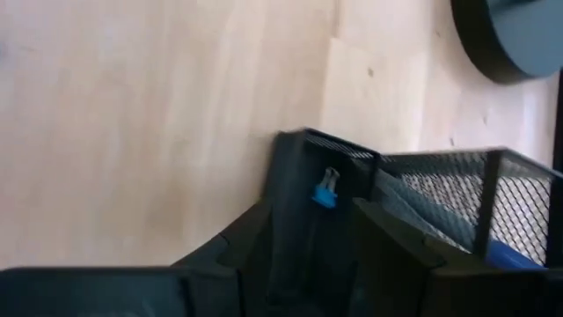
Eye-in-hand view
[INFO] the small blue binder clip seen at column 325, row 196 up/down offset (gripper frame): 2.9 cm down.
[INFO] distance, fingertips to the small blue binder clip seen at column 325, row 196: 7.2 cm.
